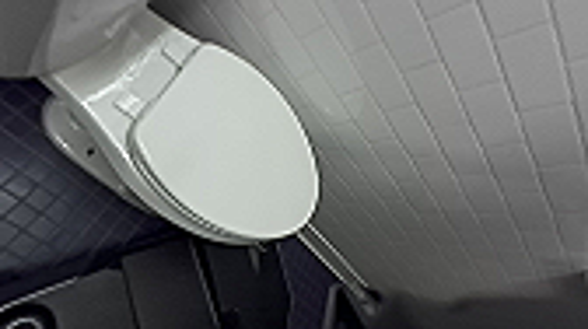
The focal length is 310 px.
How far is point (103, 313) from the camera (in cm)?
60.7
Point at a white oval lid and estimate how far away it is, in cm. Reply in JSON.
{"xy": [222, 152], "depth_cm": 61.7}
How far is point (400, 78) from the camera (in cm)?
62.0
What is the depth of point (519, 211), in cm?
74.9
